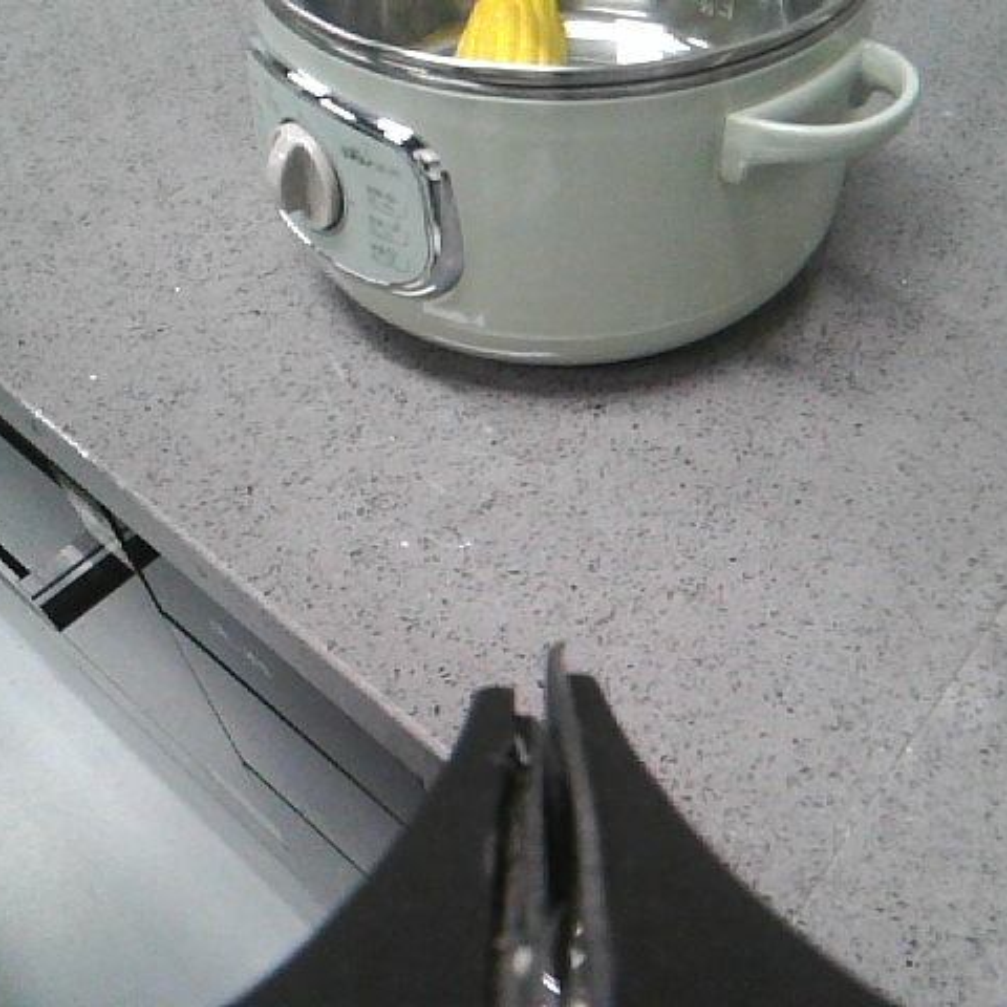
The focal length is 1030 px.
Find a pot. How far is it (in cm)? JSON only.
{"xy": [598, 208], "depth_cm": 34.8}
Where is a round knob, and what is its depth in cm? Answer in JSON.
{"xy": [301, 173], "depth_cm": 37.0}
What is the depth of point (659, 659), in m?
0.345
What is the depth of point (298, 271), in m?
0.476
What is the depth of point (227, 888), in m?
1.127
